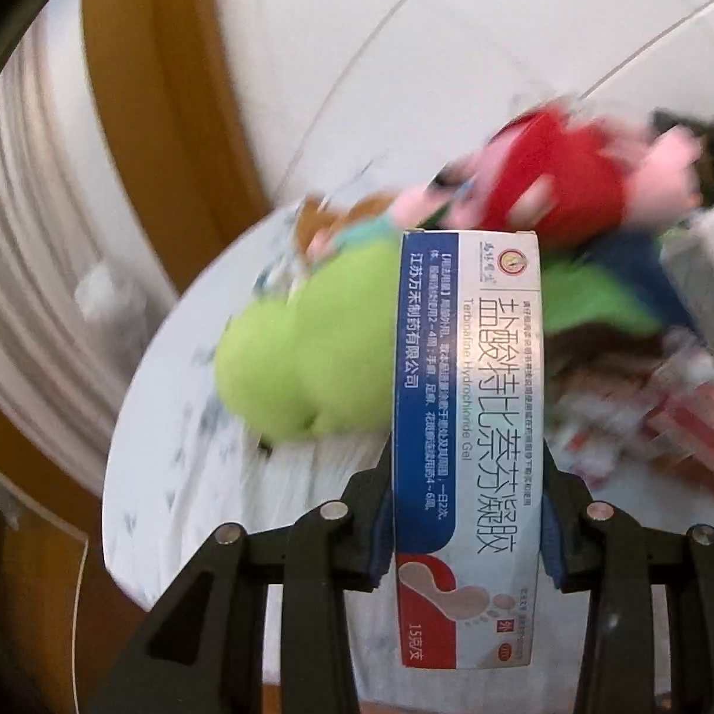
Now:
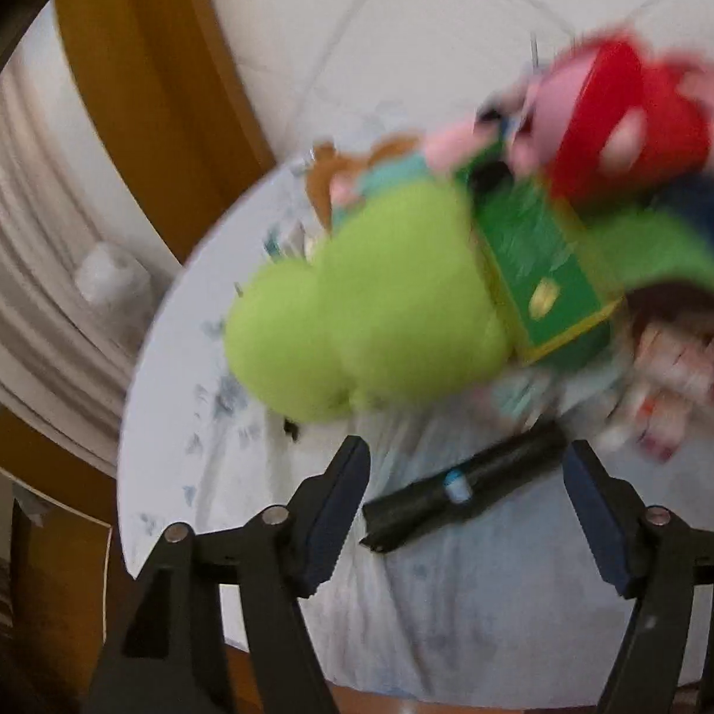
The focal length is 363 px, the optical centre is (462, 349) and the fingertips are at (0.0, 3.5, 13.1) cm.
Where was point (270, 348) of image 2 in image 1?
[252, 376]
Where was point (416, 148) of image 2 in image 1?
[387, 209]
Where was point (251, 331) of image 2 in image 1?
[236, 360]
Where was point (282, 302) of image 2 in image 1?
[263, 337]
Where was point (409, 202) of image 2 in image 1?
[371, 257]
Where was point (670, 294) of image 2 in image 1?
[594, 338]
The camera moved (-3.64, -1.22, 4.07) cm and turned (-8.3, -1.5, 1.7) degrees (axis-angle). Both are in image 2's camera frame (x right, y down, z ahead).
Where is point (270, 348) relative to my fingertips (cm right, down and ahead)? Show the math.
Same point in image 1: (252, 376)
Lens distortion: too large to triangulate
Depth by eye ~ 20.2 cm
Right of the camera ~ -11.9 cm
Down from the camera ~ -0.1 cm
From the fingertips = (right, down, depth) - fingertips = (-11.9, -0.1, 20.2) - (0.0, 3.5, 13.1) = (-11.9, -3.6, 7.1) cm
If I closed now, would that point be between the fingertips? no
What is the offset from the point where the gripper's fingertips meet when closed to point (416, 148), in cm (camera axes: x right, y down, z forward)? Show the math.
Same point in image 1: (387, 209)
Lens distortion: too large to triangulate
Depth by eye ~ 27.8 cm
Right of the camera ~ -4.0 cm
Down from the camera ~ -17.4 cm
From the fingertips = (right, down, depth) - fingertips = (-4.0, -17.4, 27.8) - (0.0, 3.5, 13.1) = (-4.0, -20.9, 14.7) cm
If I closed now, would that point be between the fingertips? no
